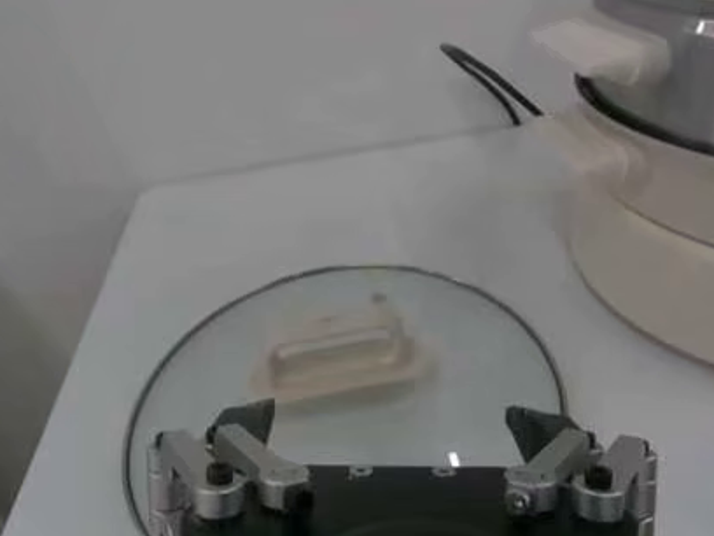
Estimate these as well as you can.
- Find which of the surface at column 32, row 333 and the surface at column 503, row 356 lies farther from the camera.
A. the surface at column 503, row 356
B. the surface at column 32, row 333
- B
- Which one is closer up, the surface at column 431, row 279 or the surface at column 623, row 410?
A. the surface at column 623, row 410
B. the surface at column 431, row 279
- A
- Give me the depth of the surface at column 445, row 270.
A. 235 millimetres
B. 463 millimetres
- B
- I want to know how far the surface at column 699, row 426 is from the surface at column 165, row 35.
A. 148 millimetres
B. 229 millimetres
C. 353 millimetres
D. 545 millimetres
- D
- Depth-wise, which is further back, the surface at column 165, row 35 or the surface at column 699, row 426?
A. the surface at column 699, row 426
B. the surface at column 165, row 35
- B
